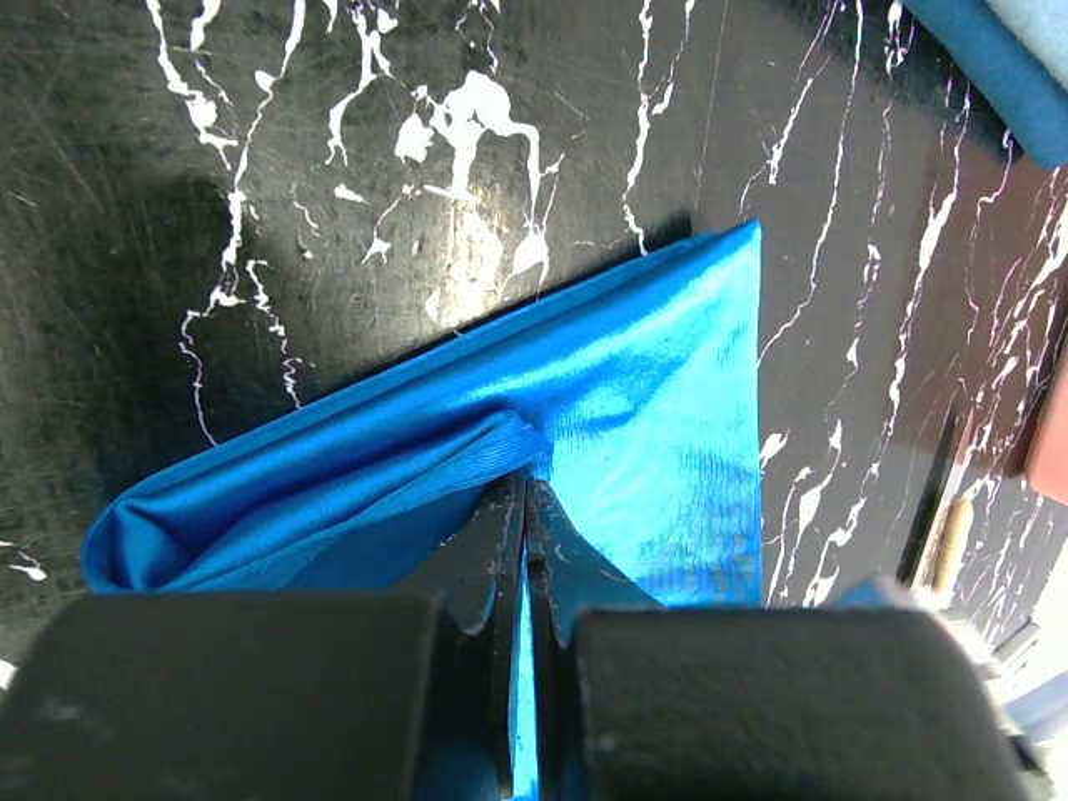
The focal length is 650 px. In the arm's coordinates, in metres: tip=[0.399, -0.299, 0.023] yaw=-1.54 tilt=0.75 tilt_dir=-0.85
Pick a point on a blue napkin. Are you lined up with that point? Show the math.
Blue napkin: at (1028, 99)
Spot straight below the gripper: (504, 473)
Gap right in the picture ≈ 0.184 m
Gap up in the picture ≈ 0.086 m
Picture right, in the arm's axes = (cos(yaw), sin(yaw)) = (cos(-1.54), sin(-1.54)) = (0.031, -1.000)
Picture up, in the arm's axes = (-sin(yaw), cos(yaw)) = (1.000, 0.031)
Move = gap right * picture right + gap up * picture up = 0.184 * (0.031, -1.000) + 0.086 * (1.000, 0.031) = (0.092, -0.181) m
New position = tip + move = (0.399, -0.299) + (0.092, -0.181) = (0.491, -0.480) m
Distance to move = sqrt(0.092^2 + (-0.181)^2) = 0.203 m
Lined up (within 0.02 m)? 0.203 >= 0.02, so no
